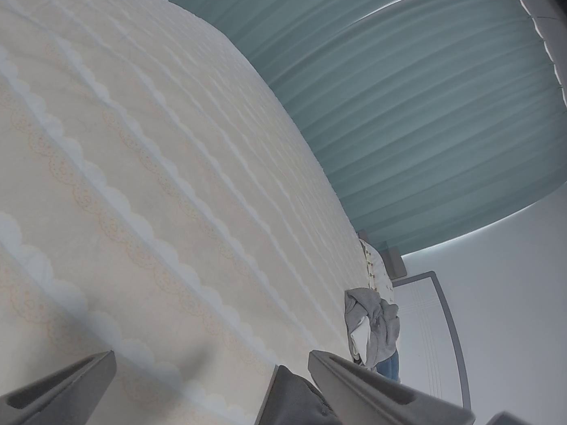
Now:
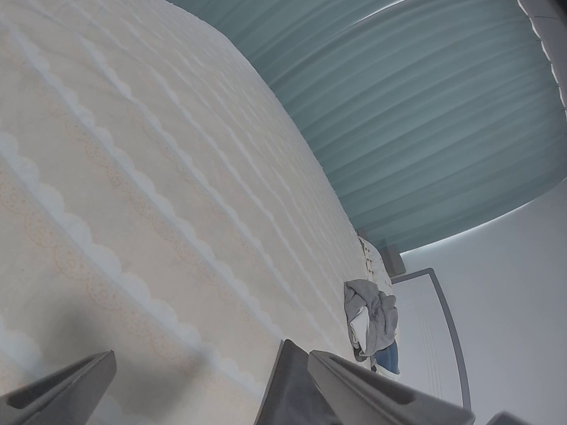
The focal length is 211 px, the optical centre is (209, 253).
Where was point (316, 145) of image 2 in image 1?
[317, 145]
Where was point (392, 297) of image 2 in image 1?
[394, 306]
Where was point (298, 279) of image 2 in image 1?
[296, 295]
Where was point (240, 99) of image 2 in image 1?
[237, 99]
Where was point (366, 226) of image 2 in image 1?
[367, 227]
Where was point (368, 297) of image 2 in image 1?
[369, 306]
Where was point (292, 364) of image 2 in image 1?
[285, 394]
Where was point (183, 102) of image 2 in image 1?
[171, 103]
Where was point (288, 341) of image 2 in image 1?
[282, 368]
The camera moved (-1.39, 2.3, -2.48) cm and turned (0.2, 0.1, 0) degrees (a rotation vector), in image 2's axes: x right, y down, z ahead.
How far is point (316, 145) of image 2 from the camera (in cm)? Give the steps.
Match in image 1: (317, 145)
Lens distortion: too large to triangulate
Estimated depth ≈ 129.0 cm
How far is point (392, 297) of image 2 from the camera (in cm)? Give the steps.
Match in image 1: (394, 306)
Lens distortion: too large to triangulate
Estimated depth ≈ 50.9 cm
